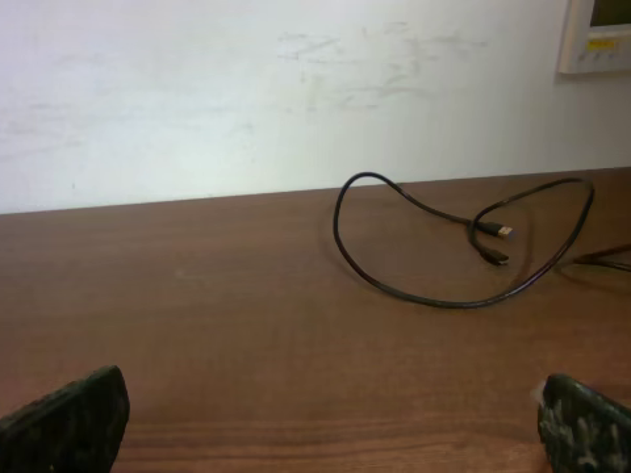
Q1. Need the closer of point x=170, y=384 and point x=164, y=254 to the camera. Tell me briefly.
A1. Point x=170, y=384 is nearer.

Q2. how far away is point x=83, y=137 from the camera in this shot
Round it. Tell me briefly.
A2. I'd say 59 centimetres.

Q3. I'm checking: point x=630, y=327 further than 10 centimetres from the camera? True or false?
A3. true

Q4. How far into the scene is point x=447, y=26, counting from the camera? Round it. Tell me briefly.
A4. It's roughly 52 centimetres from the lens.

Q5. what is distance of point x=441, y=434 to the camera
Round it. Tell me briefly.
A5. Maybe 27 centimetres.

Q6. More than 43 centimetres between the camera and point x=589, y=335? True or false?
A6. false

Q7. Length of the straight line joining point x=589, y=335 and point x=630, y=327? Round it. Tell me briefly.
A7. Around 4 centimetres, point to point.

